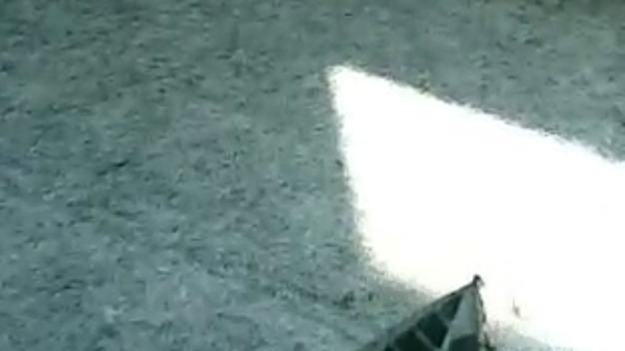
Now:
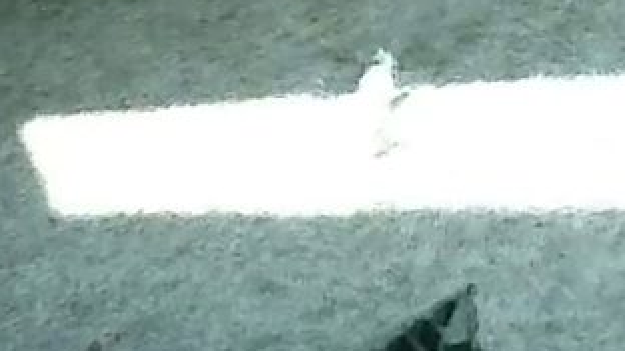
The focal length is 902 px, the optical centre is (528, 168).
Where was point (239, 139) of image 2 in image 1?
[518, 161]
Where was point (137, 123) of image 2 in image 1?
[432, 107]
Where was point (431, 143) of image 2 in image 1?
out of view
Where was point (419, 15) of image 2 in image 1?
out of view
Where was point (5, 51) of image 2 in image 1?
out of view
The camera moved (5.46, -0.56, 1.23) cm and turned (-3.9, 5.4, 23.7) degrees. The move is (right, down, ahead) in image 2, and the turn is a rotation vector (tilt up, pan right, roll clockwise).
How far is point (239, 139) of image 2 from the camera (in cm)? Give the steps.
In image 1: (518, 161)
Lens distortion: small
Without the rotation = (518, 161) rotated by (3.9, -5.4, -23.7) degrees = (420, 123)
Disparity in x = 420 − 239 = 181 px
Pixels from centre = 420 − 528 = -108 px
Depth = (focal length × move right − pixels from centre × move ahead) / disparity = (902 × 5.46 − (-108) × 1.23) / 181 = (4924.92 − (-132.84)) / 181 = 5057.76 / 181 = 27.9 cm
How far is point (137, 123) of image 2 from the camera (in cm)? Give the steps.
In image 1: (432, 107)
Lens distortion: small
Without the rotation = (432, 107) rotated by (3.9, -5.4, -23.7) degrees = (317, 108)
Disparity in x = 317 − 137 = 180 px
Pixels from centre = 317 − 528 = -211 px
Depth = (focal length × move right − pixels from centre × move ahead) / disparity = (902 × 5.46 − (-211) × 1.23) / 180 = (4924.92 − (-259.53)) / 180 = 5184.45 / 180 = 28.8 cm
